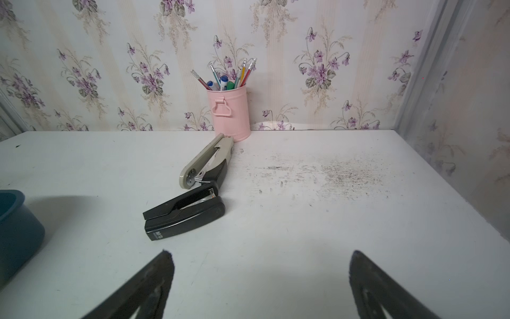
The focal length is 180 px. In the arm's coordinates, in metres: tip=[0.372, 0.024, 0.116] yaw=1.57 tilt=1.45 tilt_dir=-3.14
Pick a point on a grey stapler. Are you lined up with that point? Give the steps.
Grey stapler: at (205, 160)
Spot straight below the gripper: below the picture
Gap right in the picture ~ -0.098 m
Gap up in the picture ~ 0.222 m
Picture right, in the arm's axes = (cos(yaw), sin(yaw)) = (cos(1.57), sin(1.57)) = (0.001, 1.000)
Picture up, in the arm's axes = (-sin(yaw), cos(yaw)) = (-1.000, 0.001)
Move = gap right * picture right + gap up * picture up = -0.098 * (0.001, 1.000) + 0.222 * (-1.000, 0.001) = (-0.222, -0.098) m
Goal = tip + move = (0.372, 0.024) + (-0.222, -0.098) = (0.150, -0.074) m
Distance to move = sqrt((-0.222)**2 + (-0.098)**2) = 0.243 m
Lined up (within 0.02 m)? 0.243 >= 0.02, so no
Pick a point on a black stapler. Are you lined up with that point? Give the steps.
Black stapler: at (185, 215)
Spot straight below the gripper: below the picture
Gap right in the picture ~ -0.097 m
Gap up in the picture ~ 0.104 m
Picture right, in the arm's axes = (cos(yaw), sin(yaw)) = (cos(1.57), sin(1.57)) = (0.001, 1.000)
Picture up, in the arm's axes = (-sin(yaw), cos(yaw)) = (-1.000, 0.001)
Move = gap right * picture right + gap up * picture up = -0.097 * (0.001, 1.000) + 0.104 * (-1.000, 0.001) = (-0.104, -0.097) m
Goal = tip + move = (0.372, 0.024) + (-0.104, -0.097) = (0.268, -0.073) m
Distance to move = sqrt((-0.104)**2 + (-0.097)**2) = 0.142 m
Lined up (within 0.02 m)? 0.142 >= 0.02, so no
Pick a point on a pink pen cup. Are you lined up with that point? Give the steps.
Pink pen cup: at (229, 113)
Spot straight below the gripper: below the picture
Gap right in the picture ~ -0.063 m
Gap up in the picture ~ 0.343 m
Picture right, in the arm's axes = (cos(yaw), sin(yaw)) = (cos(1.57), sin(1.57)) = (0.001, 1.000)
Picture up, in the arm's axes = (-sin(yaw), cos(yaw)) = (-1.000, 0.001)
Move = gap right * picture right + gap up * picture up = -0.063 * (0.001, 1.000) + 0.343 * (-1.000, 0.001) = (-0.343, -0.063) m
Goal = tip + move = (0.372, 0.024) + (-0.343, -0.063) = (0.029, -0.039) m
Distance to move = sqrt((-0.343)**2 + (-0.063)**2) = 0.349 m
Lined up (within 0.02 m)? 0.349 >= 0.02, so no
